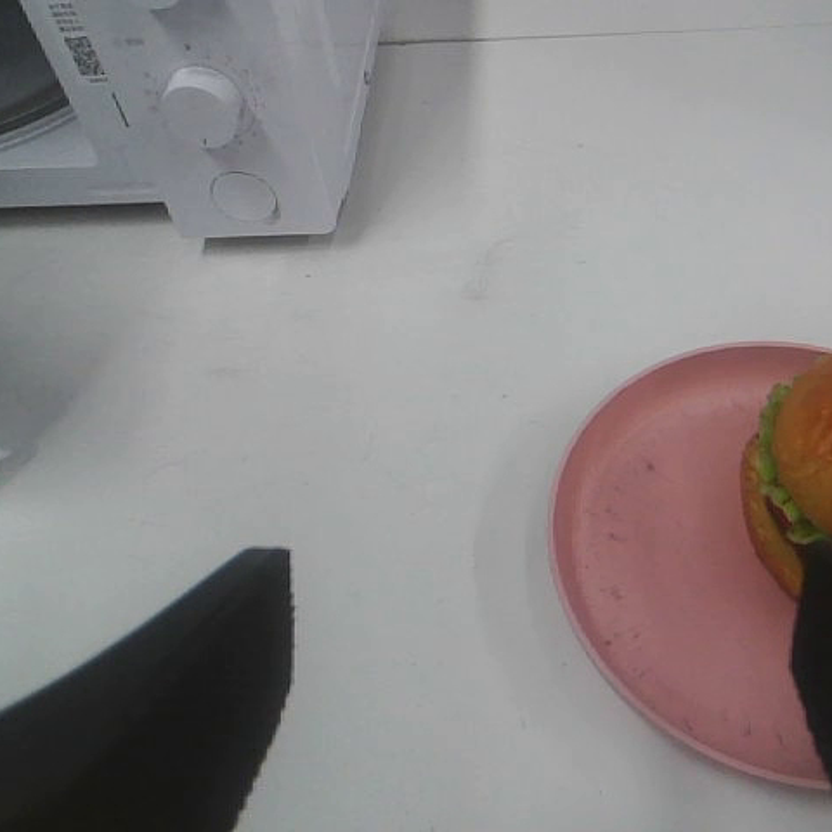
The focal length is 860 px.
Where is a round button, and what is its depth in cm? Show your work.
Pixel: (241, 195)
Endpoints: (212, 196), (276, 196)
Apparent span = 276 − 212 = 64 px
Physical span ≈ 3.6 cm
Depth = focal length × physical span / apparent span = 860 × 3.6 / 64 = 48.4 cm
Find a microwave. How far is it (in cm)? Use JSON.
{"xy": [215, 111], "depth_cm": 43.4}
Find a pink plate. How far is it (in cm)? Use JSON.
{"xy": [676, 611], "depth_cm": 36.2}
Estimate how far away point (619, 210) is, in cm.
54.5
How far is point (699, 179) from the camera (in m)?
0.562
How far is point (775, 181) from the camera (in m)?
0.558
